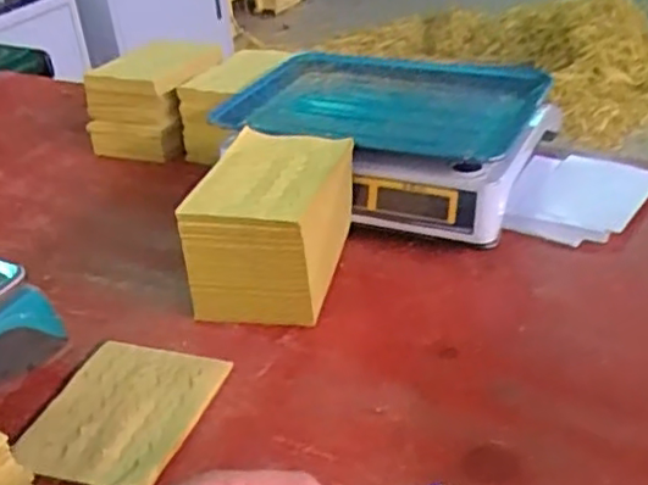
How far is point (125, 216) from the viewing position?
0.890 metres

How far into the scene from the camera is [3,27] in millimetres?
2125

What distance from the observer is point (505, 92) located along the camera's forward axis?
0.889 meters

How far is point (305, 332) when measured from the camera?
68.5 centimetres

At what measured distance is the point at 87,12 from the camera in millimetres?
2565

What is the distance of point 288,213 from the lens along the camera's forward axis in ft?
2.065

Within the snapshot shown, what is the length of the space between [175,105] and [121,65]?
10.3 centimetres

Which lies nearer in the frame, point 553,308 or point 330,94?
point 553,308

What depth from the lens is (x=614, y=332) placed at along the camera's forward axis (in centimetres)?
65.3

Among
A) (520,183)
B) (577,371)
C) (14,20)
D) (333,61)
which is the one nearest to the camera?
(577,371)

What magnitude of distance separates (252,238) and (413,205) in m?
0.201

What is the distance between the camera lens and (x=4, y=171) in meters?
1.009

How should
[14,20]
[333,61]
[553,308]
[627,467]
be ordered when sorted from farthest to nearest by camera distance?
[14,20] > [333,61] > [553,308] > [627,467]

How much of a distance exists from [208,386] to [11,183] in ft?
1.628

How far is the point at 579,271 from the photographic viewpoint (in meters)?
0.743

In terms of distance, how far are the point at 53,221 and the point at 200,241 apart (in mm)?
314

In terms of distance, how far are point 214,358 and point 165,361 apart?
0.043 metres

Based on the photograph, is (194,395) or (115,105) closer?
(194,395)

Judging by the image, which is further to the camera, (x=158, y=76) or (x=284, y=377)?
(x=158, y=76)

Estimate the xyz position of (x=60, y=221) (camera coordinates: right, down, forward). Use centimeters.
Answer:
(-30.9, -2.5, 89.8)

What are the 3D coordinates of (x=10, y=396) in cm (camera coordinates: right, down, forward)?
(-25.8, 12.7, 62.2)

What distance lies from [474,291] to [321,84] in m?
0.370

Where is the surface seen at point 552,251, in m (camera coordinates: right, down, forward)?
(0.229, 0.009, 0.777)
